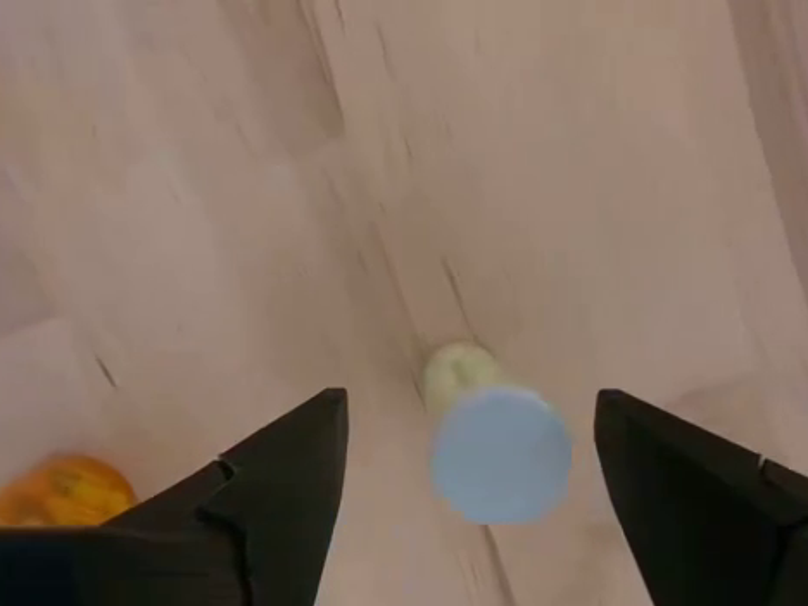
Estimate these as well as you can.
| jaw tip to the narrow pale medicine bottle at pixel column 486, row 439 distance | 0.008 m |
